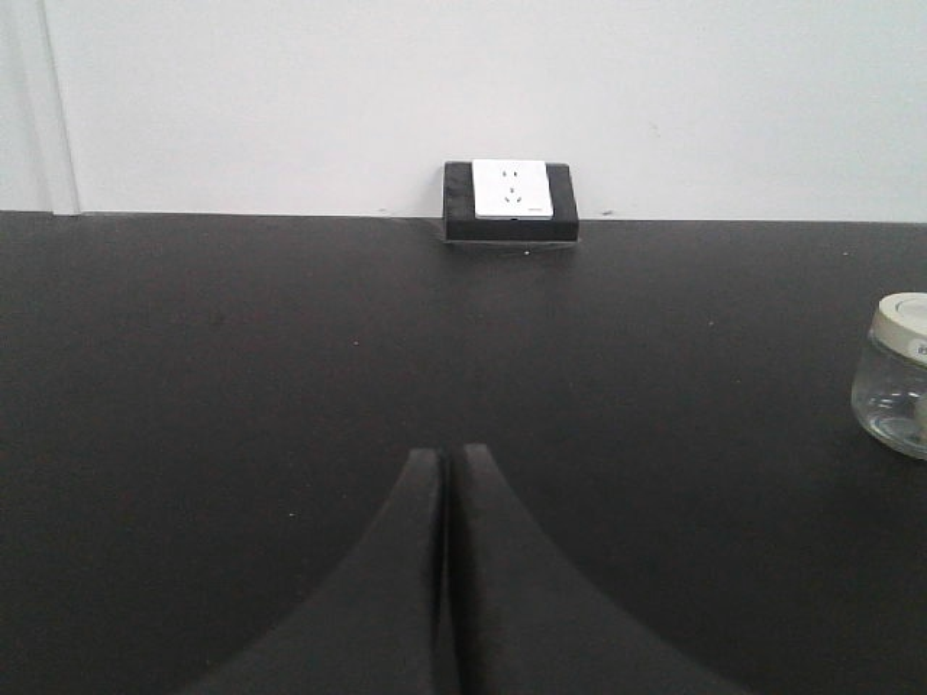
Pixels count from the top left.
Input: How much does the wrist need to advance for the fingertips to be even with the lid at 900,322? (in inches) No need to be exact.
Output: 11 in
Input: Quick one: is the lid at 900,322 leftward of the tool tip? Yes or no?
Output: no
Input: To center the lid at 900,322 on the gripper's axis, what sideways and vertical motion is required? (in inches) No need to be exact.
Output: right: 10 in, then down: 3 in
